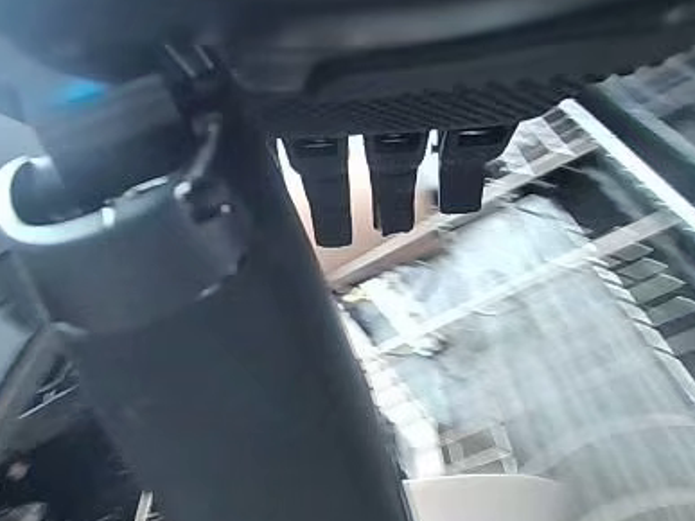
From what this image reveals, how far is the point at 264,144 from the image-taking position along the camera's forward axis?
0.200 ft

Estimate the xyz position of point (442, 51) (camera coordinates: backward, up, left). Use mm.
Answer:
(-57, 22, -10)

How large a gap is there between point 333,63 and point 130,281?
0.103ft

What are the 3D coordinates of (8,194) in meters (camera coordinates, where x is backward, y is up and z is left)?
(-0.057, 0.007, 0.037)

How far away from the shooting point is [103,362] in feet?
0.202

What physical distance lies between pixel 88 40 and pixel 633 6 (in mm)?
52

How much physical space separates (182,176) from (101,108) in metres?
0.010

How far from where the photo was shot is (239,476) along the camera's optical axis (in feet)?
0.239

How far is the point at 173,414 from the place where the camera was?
6.6 cm

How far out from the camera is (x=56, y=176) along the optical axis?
0.057 meters

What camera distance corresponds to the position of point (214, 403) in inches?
2.59

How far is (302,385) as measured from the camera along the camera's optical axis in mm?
66

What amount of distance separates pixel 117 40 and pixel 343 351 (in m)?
0.043

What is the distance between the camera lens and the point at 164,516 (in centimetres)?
7.7

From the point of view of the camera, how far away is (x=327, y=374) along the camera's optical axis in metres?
0.067

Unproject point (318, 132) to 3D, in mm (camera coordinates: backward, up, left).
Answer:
(-82, 20, 4)
